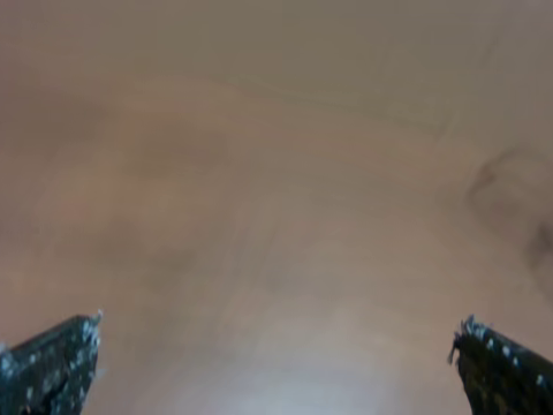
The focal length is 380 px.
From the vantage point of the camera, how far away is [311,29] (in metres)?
0.564

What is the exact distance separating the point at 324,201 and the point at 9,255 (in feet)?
1.276

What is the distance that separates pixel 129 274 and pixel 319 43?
43.2cm

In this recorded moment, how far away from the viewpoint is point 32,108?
22.56 inches

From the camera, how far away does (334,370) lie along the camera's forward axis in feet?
1.204

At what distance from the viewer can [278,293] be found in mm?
420

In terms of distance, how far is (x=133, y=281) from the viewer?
39.3cm

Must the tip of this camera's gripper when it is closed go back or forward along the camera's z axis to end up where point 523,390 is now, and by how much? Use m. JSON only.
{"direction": "back", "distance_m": 0.025}

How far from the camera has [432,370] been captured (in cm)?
38.7

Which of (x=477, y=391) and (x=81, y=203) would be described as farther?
(x=81, y=203)

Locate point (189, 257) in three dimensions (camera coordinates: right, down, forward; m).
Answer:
(-0.099, 0.057, 0.430)

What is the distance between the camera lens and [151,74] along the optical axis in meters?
0.630

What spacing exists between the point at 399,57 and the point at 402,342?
424mm

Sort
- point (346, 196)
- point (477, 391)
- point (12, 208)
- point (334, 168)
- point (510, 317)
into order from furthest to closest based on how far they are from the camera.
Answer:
point (334, 168), point (346, 196), point (510, 317), point (12, 208), point (477, 391)

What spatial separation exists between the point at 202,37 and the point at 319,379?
0.512 m

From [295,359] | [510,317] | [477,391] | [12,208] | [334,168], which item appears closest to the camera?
[477,391]

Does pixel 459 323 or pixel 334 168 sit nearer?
pixel 459 323

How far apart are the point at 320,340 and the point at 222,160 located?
310 mm

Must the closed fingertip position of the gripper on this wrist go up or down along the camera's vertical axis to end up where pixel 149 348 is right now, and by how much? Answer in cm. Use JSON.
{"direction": "down", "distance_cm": 9.7}

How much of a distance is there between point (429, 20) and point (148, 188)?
0.469 metres

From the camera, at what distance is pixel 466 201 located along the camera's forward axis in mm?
632

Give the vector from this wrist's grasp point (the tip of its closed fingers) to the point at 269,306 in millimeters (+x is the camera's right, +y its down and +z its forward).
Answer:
(-9, 73, 310)

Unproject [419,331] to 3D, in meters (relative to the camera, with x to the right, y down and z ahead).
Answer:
(0.163, 0.141, 0.420)

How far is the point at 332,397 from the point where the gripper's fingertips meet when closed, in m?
0.294

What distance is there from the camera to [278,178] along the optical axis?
0.573m

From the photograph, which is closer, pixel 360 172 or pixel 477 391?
pixel 477 391

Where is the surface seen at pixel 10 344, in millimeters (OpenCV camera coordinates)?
(-230, 119, 325)
